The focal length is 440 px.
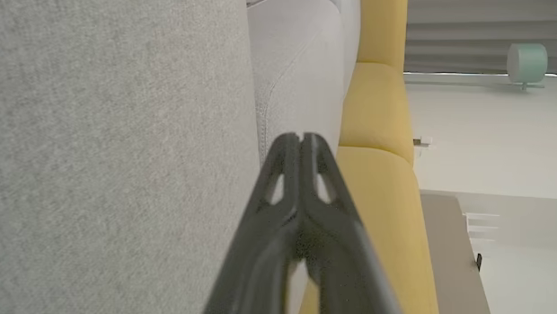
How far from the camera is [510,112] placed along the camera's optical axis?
2.771m

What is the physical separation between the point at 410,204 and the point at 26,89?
1.401 metres

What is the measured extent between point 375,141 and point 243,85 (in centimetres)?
147.5

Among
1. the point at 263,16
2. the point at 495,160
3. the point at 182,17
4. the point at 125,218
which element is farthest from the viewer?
the point at 495,160

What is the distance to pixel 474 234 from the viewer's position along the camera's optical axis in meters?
2.003

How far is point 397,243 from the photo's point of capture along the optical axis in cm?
124.3

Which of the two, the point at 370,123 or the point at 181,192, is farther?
the point at 370,123

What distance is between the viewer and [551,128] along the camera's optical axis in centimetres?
252.5

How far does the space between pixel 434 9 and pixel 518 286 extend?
228.8 cm

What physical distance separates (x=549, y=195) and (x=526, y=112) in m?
1.050

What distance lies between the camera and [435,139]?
8.041 feet

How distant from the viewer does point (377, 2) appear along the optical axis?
2.602m

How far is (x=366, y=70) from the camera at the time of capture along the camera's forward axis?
2.567m

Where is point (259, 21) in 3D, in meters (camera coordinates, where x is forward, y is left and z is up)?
(1.007, 0.045, 0.320)

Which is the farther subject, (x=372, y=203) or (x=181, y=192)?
(x=372, y=203)

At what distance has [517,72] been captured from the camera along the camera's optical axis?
294.9 cm

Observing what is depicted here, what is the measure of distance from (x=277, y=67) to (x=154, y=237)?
52.5cm

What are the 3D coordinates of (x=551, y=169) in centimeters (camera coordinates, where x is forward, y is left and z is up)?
(211.2, -134.5, -6.3)

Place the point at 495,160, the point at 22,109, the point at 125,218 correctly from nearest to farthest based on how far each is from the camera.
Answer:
1. the point at 22,109
2. the point at 125,218
3. the point at 495,160

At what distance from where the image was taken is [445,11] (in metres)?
3.321

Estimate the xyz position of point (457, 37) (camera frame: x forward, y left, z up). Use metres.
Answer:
(3.395, -1.444, 0.963)

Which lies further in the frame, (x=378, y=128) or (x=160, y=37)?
(x=378, y=128)

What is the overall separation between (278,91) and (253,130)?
25.6 cm
